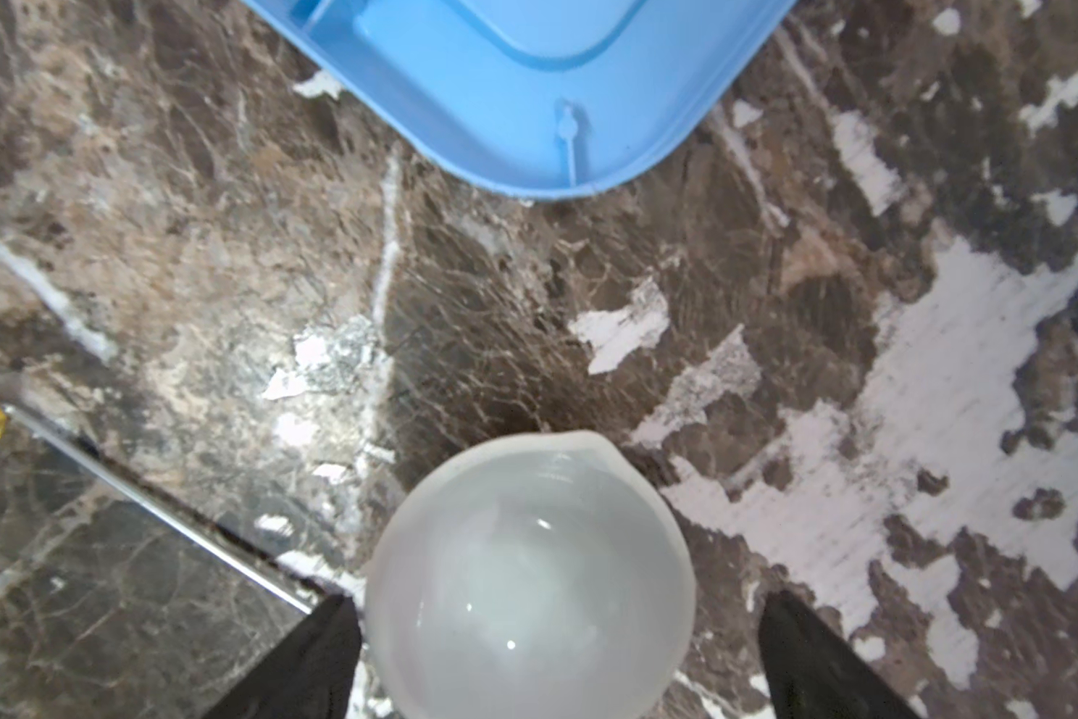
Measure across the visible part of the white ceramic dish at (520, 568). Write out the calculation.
Real size ≈ 6.5 cm
Edges: (381, 681), (676, 522)
Apparent size = √((676 − 381)² + (681 − 522)²) = 335 px
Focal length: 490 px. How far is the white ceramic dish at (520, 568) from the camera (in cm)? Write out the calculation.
Depth = focal length × real size ÷ apparent size = 490 × 6.5 ÷ 335 = 9.5 cm
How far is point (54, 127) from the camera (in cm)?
9.8
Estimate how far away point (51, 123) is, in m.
0.098
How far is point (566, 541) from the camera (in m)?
0.101
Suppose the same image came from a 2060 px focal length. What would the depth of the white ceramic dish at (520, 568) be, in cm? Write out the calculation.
Depth = focal length × real size ÷ apparent size = 2060 × 6.5 ÷ 335 = 40.0 cm
